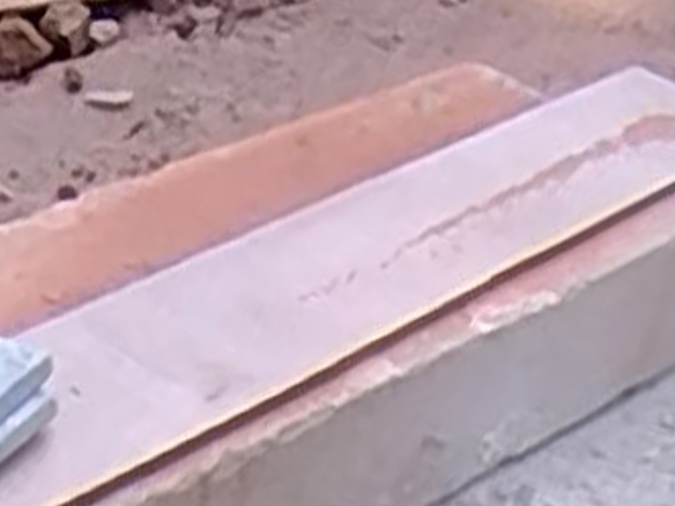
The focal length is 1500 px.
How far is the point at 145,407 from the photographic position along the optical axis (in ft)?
1.998

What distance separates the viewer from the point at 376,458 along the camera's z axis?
2.217 feet

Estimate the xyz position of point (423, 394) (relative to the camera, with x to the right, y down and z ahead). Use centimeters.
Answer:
(3.8, 6.3, 67.4)

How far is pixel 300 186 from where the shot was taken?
774 millimetres

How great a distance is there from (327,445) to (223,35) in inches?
23.47

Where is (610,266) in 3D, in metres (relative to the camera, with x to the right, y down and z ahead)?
(0.134, 0.006, 0.742)

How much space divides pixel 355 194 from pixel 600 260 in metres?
0.125

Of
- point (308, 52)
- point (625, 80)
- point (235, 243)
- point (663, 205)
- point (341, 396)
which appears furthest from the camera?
point (308, 52)

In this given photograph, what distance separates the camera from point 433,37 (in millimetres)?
1192

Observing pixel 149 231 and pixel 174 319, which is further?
pixel 149 231

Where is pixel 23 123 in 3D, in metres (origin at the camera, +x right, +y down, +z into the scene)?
(-0.216, -0.089, 1.024)

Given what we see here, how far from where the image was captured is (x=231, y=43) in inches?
45.80

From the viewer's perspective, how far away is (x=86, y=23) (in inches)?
44.22

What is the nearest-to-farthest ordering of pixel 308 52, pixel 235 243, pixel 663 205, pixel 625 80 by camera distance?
pixel 235 243 < pixel 663 205 < pixel 625 80 < pixel 308 52

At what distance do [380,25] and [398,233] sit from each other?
50.4cm

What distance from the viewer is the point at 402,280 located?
695 millimetres

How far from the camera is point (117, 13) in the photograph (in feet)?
3.777

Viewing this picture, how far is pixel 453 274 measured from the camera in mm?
706

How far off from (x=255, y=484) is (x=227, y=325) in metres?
0.072

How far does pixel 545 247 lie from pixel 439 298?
3.08 inches

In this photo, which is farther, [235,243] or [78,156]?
[78,156]

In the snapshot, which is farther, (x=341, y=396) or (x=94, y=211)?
(x=94, y=211)

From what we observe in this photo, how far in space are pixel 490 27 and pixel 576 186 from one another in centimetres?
45.4
